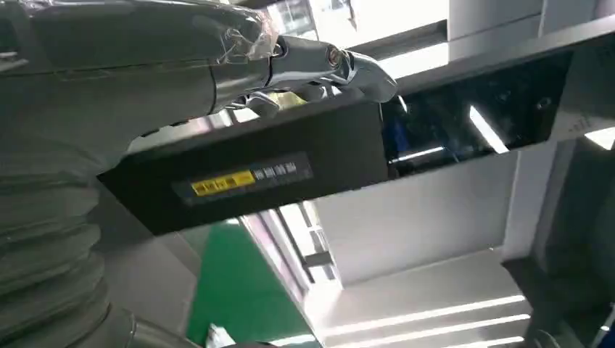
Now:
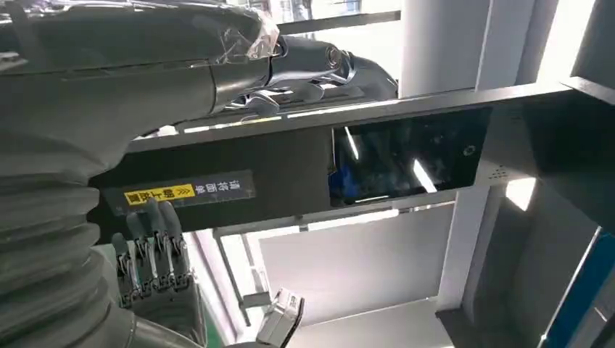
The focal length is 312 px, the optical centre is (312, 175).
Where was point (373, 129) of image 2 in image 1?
[430, 94]
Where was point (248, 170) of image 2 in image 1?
[302, 152]
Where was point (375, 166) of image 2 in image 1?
[433, 133]
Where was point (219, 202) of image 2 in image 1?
[279, 185]
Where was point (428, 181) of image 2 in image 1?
[498, 142]
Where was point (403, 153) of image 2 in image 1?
[465, 115]
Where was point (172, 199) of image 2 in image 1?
[234, 186]
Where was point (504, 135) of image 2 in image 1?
[588, 80]
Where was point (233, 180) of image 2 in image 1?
[288, 162]
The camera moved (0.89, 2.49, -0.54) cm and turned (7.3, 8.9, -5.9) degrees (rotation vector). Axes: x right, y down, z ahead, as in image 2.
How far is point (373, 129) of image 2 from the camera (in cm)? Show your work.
Match in image 1: (430, 94)
Lens distortion: small
Corrected for the turn = (430, 94) rotated by (-7.3, -8.9, 5.9) degrees = (381, 147)
Parallax in y = 147 - 129 = 18 px
Pixels from centre = 147 - 175 = -28 px
Depth = (focal length × move down - pixels from centre × move ahead) / parallax = (312 × 2.49 - (-28) × (-0.54)) / 18 = (776.88 - 15.12) / 18 = 761.76 / 18 = 42.3 cm
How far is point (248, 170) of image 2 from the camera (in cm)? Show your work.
Match in image 1: (302, 152)
Lens distortion: small
Corrected for the turn = (302, 152) rotated by (-7.3, -8.9, 5.9) degrees = (253, 188)
Parallax in y = 188 - 170 = 18 px
Pixels from centre = 188 - 175 = 13 px
Depth = (focal length × move down - pixels from centre × move ahead) / parallax = (312 × 2.49 - 13 × (-0.54)) / 18 = (776.88 - (-7.02)) / 18 = 783.9 / 18 = 43.5 cm
